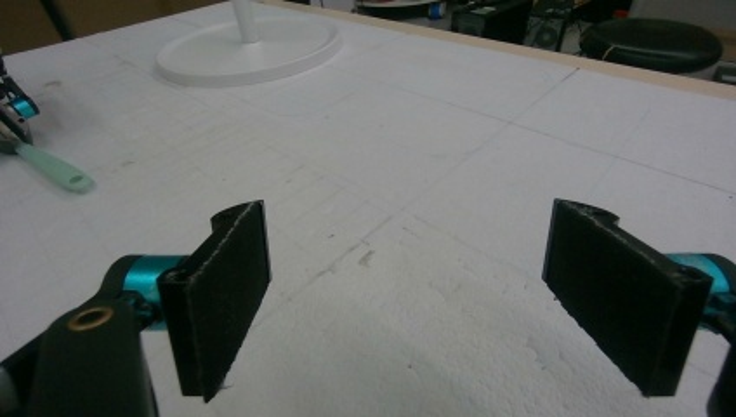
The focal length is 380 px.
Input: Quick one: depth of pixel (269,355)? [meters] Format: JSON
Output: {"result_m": 0.150}
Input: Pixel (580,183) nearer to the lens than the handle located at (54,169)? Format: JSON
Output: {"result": true}
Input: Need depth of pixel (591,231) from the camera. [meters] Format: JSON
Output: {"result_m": 0.087}
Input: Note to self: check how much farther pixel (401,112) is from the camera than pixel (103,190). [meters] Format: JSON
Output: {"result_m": 0.053}
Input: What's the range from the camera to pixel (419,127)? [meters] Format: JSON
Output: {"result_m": 0.279}
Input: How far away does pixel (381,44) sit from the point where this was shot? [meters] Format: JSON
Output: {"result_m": 0.433}
